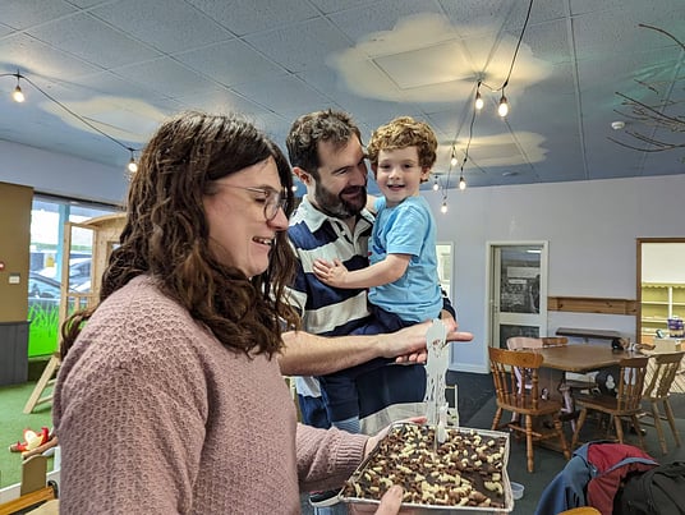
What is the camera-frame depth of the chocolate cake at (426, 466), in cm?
84.9
